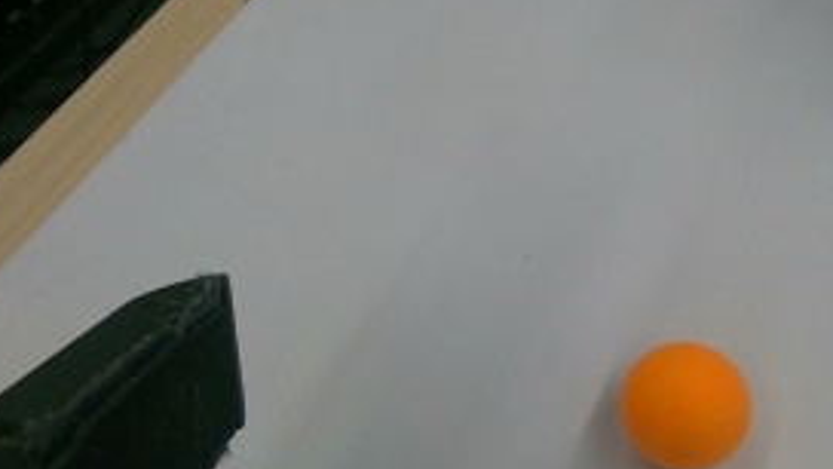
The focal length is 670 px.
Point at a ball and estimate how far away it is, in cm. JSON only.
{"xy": [684, 403], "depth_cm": 19.8}
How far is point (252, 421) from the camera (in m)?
0.261
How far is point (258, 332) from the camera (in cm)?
28.2
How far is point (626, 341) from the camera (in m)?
0.251
